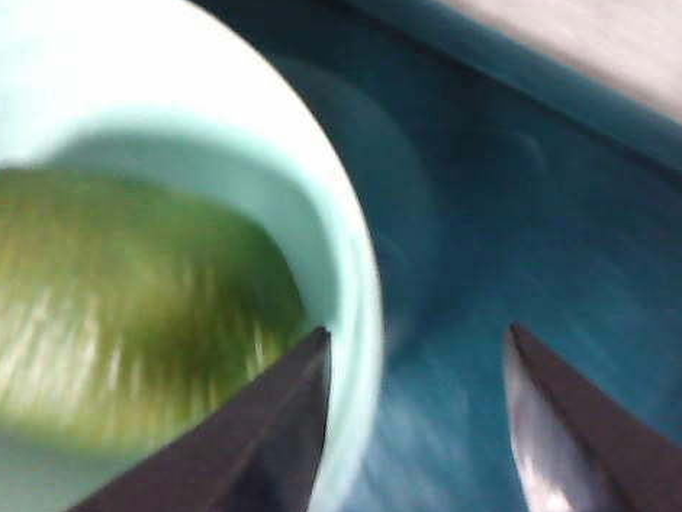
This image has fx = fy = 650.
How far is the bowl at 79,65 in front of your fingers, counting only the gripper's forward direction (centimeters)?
about 2.4 cm

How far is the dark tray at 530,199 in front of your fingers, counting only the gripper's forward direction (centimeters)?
about 4.1 cm

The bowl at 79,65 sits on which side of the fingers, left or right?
left

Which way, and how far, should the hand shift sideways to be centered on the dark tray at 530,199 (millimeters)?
right by 27 mm

